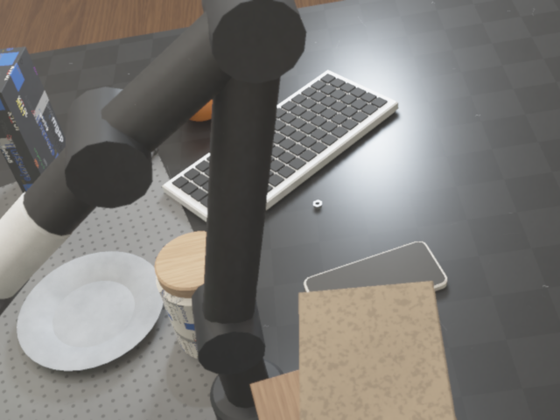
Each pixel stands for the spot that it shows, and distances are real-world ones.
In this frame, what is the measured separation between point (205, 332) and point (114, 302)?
0.27 metres

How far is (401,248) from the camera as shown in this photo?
87.5 cm

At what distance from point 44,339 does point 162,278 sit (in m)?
0.19

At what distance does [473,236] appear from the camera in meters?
0.88

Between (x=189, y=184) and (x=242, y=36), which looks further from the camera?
(x=189, y=184)

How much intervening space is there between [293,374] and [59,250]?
61.6cm

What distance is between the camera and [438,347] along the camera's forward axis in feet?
1.13

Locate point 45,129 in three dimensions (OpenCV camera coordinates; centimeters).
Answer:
(-29.9, -10.4, 102.0)

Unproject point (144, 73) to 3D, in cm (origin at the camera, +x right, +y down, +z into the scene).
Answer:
(-8.5, -8.6, 50.0)

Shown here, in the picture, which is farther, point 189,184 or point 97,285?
point 189,184

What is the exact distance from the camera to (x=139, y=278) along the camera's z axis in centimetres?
89.7

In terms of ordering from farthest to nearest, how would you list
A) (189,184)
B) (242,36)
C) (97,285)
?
(189,184)
(97,285)
(242,36)

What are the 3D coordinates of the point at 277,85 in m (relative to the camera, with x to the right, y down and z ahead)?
(-0.001, -0.079, 0.508)

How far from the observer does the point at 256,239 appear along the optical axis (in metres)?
0.59

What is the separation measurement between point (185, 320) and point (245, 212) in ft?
0.78

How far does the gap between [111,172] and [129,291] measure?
1.331ft

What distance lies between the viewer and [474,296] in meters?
0.82

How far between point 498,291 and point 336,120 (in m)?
0.33

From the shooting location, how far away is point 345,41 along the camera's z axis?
120.0 cm

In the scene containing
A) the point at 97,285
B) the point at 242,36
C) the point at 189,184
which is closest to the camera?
the point at 242,36

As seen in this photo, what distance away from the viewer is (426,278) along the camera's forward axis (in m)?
0.84

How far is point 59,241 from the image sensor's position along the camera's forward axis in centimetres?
55.9
